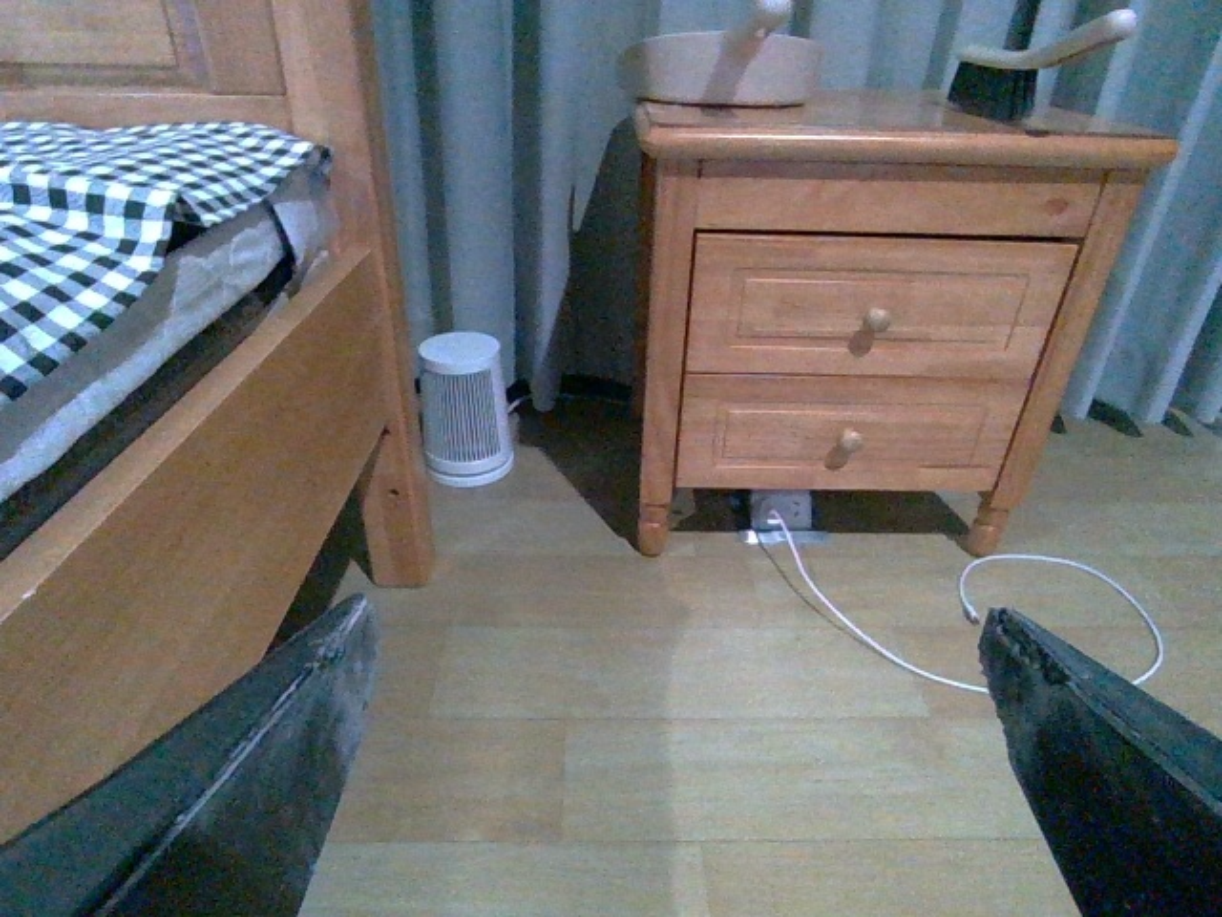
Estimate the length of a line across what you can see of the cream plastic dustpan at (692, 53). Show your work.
True span ≈ 20.1 cm
Endpoints: (623, 53), (820, 53)
Apparent span = 820 - 623 = 197 px
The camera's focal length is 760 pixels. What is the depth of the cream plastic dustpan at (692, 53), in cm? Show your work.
Distance from the camera = focal length * true span / apparent span = 760 * 20.1 / 197 = 77.5 cm
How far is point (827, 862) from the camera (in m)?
0.62
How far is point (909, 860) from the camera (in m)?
0.62
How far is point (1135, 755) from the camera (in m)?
0.07
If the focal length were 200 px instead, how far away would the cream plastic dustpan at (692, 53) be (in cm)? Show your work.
Distance from the camera = focal length * true span / apparent span = 200 * 20.1 / 197 = 20.4 cm
